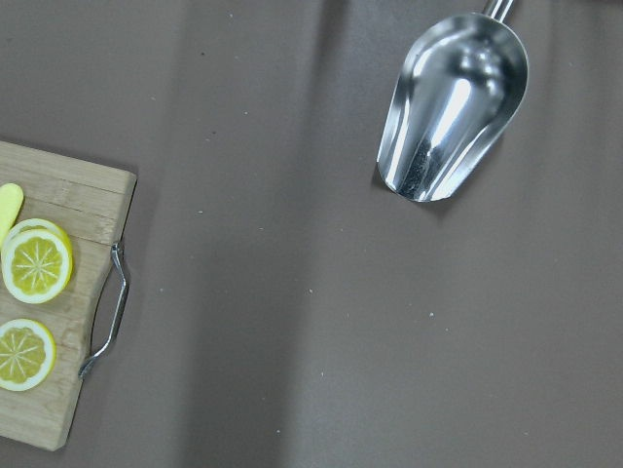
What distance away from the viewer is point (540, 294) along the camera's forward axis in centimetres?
37.4

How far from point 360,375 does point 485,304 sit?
120 mm

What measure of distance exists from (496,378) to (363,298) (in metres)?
0.13

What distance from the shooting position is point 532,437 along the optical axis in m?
0.37

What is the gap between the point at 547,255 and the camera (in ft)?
1.24

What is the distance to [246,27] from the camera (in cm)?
40.6

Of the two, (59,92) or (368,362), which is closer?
(368,362)

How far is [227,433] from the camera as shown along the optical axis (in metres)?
0.38

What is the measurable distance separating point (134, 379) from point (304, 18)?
35.0 centimetres

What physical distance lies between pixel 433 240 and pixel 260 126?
0.18m

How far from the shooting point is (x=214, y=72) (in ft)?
1.33

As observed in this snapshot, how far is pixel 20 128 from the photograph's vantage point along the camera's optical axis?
40.9cm

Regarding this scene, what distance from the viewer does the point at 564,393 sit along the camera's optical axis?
367 millimetres

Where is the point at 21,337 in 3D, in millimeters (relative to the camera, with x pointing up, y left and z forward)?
(-87, 241, 371)

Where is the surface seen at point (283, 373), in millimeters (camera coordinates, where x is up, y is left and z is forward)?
(-119, 24, 380)

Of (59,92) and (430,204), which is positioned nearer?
(430,204)

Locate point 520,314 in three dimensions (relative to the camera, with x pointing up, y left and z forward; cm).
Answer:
(-6.8, -17.3, 37.4)

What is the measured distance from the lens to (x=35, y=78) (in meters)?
0.41

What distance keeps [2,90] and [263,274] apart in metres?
0.30

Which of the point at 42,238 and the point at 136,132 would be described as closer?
the point at 42,238

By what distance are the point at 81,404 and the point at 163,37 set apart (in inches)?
13.05
